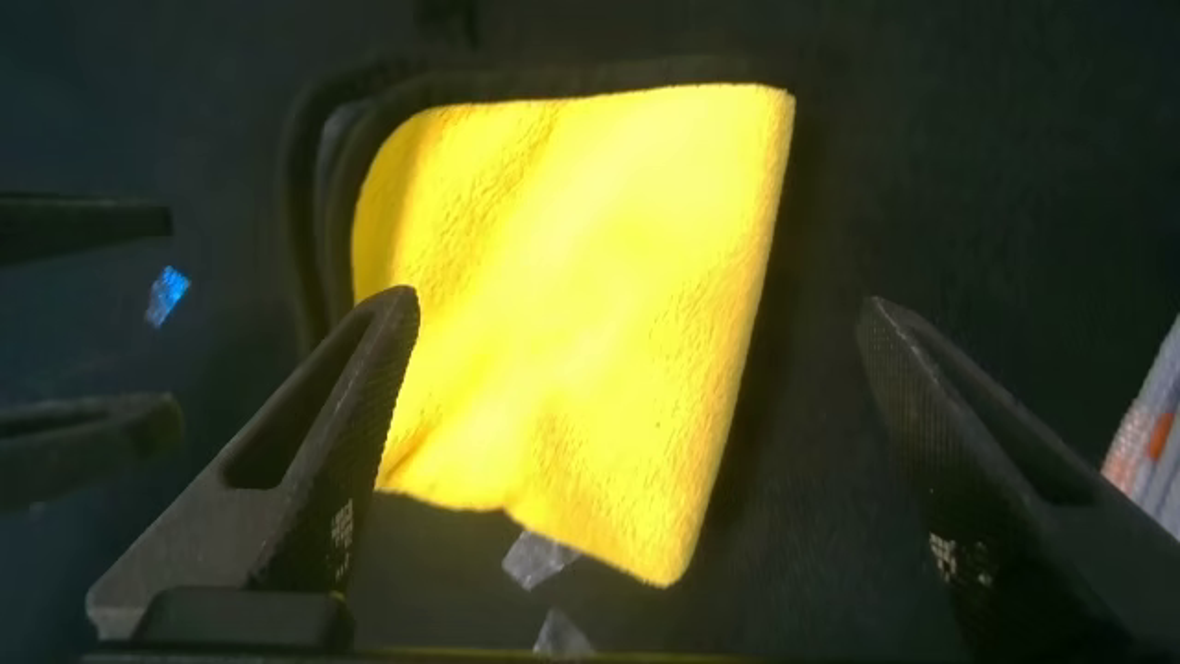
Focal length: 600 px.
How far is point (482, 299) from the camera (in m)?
0.206
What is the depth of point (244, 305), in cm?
25.1
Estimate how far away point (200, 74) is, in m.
0.265
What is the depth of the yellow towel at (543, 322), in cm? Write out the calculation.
Actual size ≈ 14.1 cm
Edge pixels: (505, 508), (589, 98)
Size in the image = √((589 - 505)² + (508 - 98)²) = 419 px
Distance from the camera = focal length × actual size / size in the image = 600 × 14.1 / 419 = 20.2 cm
